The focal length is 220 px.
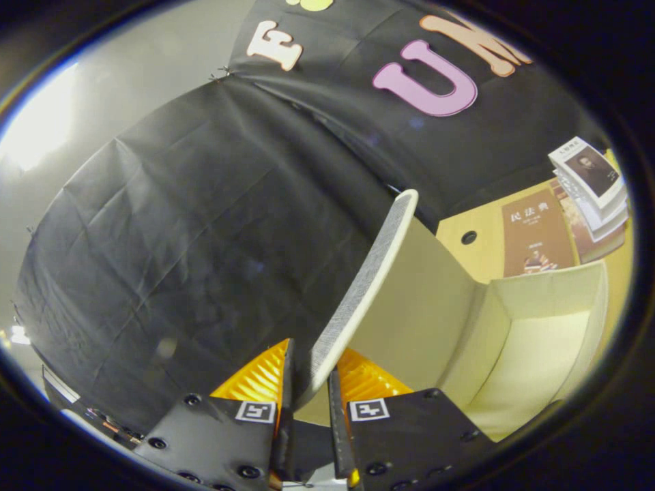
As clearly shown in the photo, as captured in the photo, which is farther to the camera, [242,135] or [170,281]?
[242,135]

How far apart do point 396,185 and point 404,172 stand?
3.01 inches

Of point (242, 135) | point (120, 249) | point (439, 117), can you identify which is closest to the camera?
point (120, 249)

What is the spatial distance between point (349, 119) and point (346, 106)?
0.07 metres

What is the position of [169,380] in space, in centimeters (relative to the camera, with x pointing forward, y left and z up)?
(42.7, 47.6, -47.3)

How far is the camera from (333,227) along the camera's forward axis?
75.7cm

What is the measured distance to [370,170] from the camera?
2.903 ft

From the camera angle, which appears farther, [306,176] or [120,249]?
[306,176]

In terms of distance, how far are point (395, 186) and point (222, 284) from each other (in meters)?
0.80

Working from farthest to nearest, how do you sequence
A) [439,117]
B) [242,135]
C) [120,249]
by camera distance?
[242,135] → [439,117] → [120,249]

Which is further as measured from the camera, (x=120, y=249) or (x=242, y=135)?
(x=242, y=135)

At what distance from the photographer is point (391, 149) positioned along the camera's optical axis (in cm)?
80.5

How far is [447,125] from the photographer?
587mm

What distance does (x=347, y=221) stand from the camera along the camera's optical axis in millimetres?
801

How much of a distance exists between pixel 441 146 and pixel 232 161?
747mm

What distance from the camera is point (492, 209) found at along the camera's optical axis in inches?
22.33

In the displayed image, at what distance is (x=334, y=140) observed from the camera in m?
0.83

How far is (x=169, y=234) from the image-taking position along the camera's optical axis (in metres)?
0.54

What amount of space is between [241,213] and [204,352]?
19.69 inches

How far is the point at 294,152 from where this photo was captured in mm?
775

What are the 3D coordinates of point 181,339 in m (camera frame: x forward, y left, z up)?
(0.485, 0.412, -0.305)

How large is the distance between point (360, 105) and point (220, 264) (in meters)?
0.83

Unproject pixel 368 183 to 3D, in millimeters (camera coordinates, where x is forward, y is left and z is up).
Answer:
(851, -163, 282)
